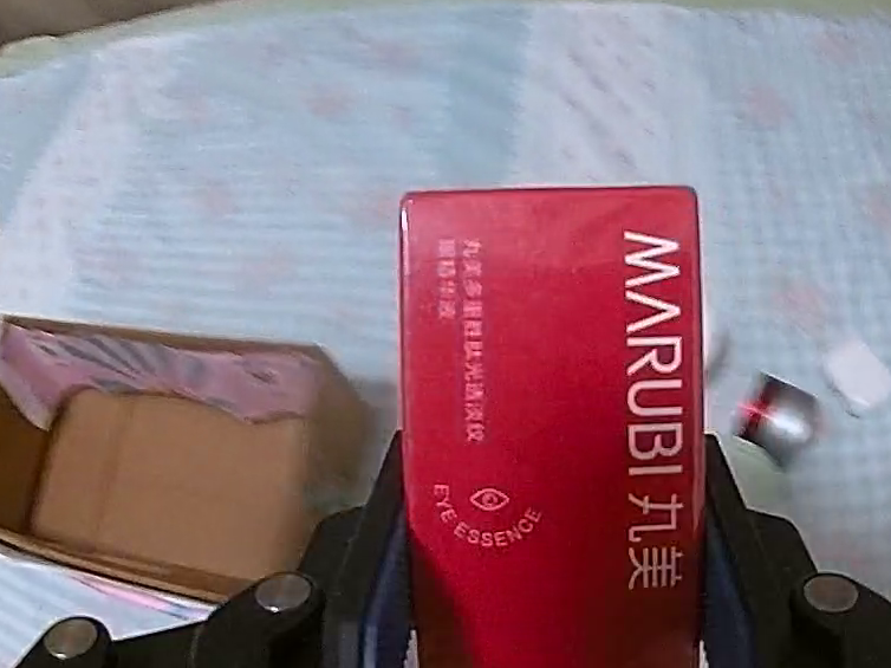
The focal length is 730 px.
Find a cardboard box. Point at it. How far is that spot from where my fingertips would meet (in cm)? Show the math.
Where the fingertips would meet: pixel (556, 461), depth ≈ 12.9 cm
Cardboard box: pixel (551, 307), depth ≈ 9.5 cm
Forward = object depth - fingertip depth = 9.5 - 12.9 = -3.4 cm
Right of the fingertips ≈ -0.1 cm
Down from the fingertips ≈ -3.0 cm
Distance = √(forward² + right² + down²) = √((-3.4)² + (-0.1)² + (-3.0)²) = 4.5 cm
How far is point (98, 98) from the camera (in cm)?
76.4
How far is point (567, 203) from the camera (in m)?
0.098
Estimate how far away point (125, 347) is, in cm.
45.6
